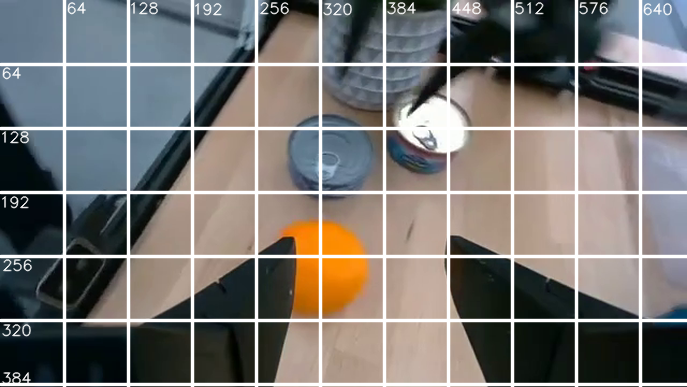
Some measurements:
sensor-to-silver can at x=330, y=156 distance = 34 centimetres
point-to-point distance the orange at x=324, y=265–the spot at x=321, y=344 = 7 centimetres
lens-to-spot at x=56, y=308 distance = 24 centimetres
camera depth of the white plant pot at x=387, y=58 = 35 centimetres
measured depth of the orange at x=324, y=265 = 26 centimetres
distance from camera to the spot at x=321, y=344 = 28 centimetres
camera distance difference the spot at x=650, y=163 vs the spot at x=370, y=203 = 8 centimetres
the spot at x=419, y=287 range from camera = 31 centimetres
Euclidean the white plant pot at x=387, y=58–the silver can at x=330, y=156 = 11 centimetres
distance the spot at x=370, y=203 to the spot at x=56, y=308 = 26 centimetres
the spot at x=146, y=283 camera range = 29 centimetres
